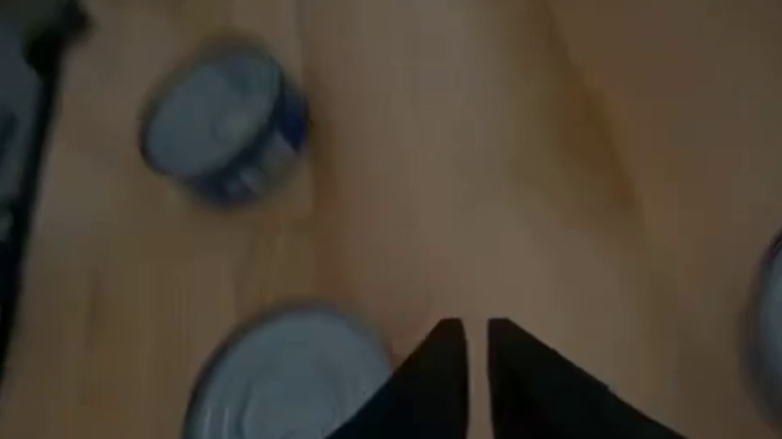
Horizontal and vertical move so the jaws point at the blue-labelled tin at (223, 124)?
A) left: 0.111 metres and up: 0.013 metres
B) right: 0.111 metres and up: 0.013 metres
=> A
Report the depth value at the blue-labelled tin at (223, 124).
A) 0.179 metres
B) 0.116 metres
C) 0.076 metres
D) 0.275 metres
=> D
